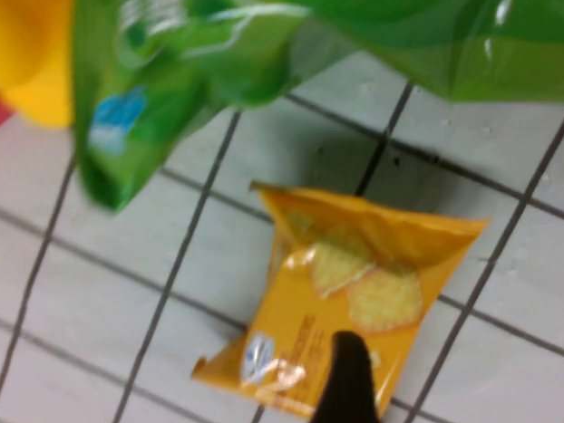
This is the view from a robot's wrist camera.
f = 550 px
Checking: how far is the spot at pixel 529,348 from my camera right now? Roughly is fine.
18 centimetres
whats closer to the camera the spot at pixel 414,52 or the spot at pixel 491,149
the spot at pixel 414,52
Need depth of the spot at pixel 202,373 from the camera. Roughly is fine.
18 centimetres
